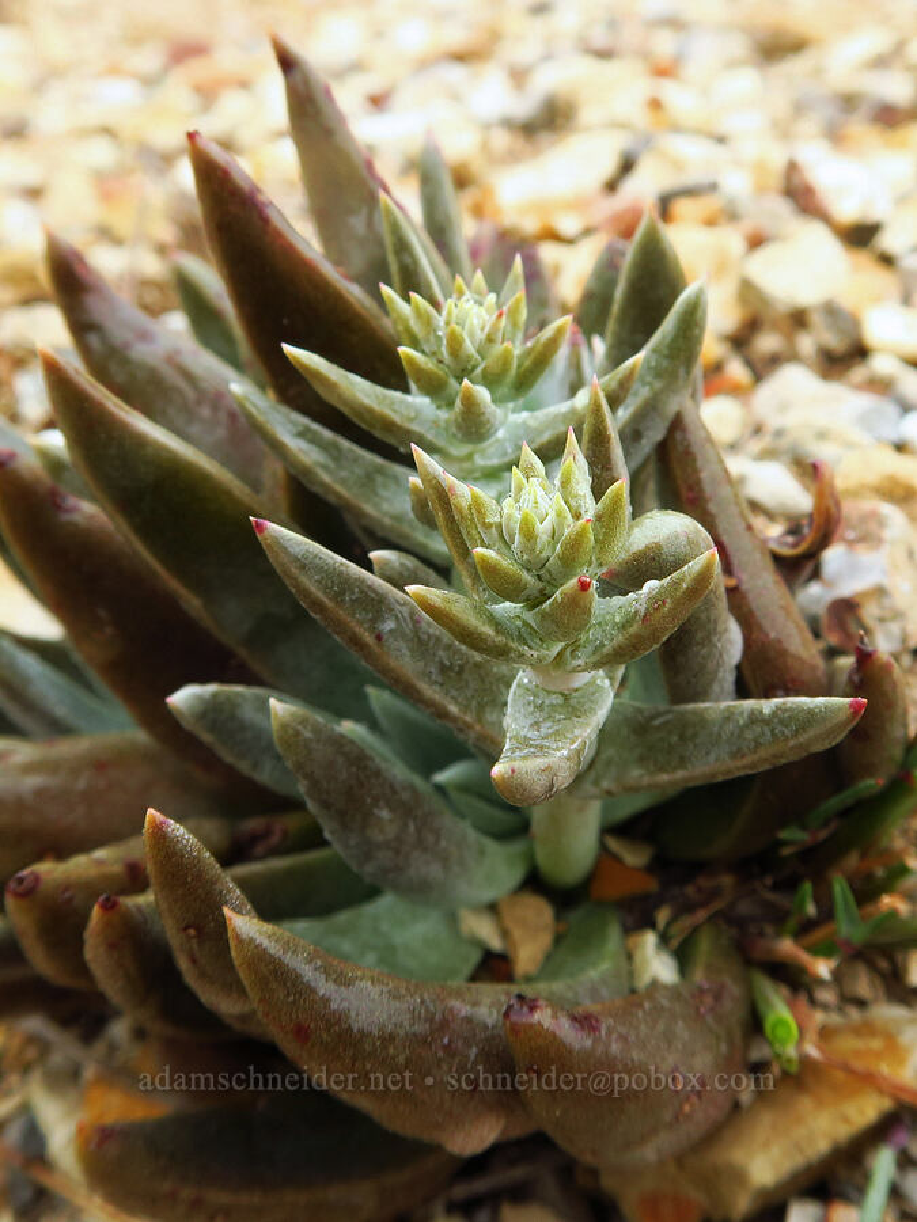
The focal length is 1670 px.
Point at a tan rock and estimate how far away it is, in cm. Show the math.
Pixel: (713, 268)
Endpoints: (697, 224), (736, 330)
Apparent size = sqrt((736 - 697)**2 + (330 - 224)**2) = 113 px
Real size ~ 2.6 cm
Depth = focal length * real size / apparent size = 1670 * 2.6 / 113 = 38.4 cm
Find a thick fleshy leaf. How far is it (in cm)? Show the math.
Pixel: (398, 1035)
Endpoints: (243, 980), (510, 1067)
Apparent size = sqrt((510 - 243)**2 + (1067 - 980)**2) = 281 px
Real size ~ 3.9 cm
Depth = focal length * real size / apparent size = 1670 * 3.9 / 281 = 23.2 cm
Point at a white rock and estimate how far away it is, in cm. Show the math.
Pixel: (823, 403)
Endpoints: (756, 390), (900, 420)
Apparent size = sqrt((900 - 756)**2 + (420 - 390)**2) = 147 px
Real size ~ 3.0 cm
Depth = focal length * real size / apparent size = 1670 * 3.0 / 147 = 34.1 cm
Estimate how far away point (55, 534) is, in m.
0.263
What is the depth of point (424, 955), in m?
0.265
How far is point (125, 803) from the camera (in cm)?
27.9
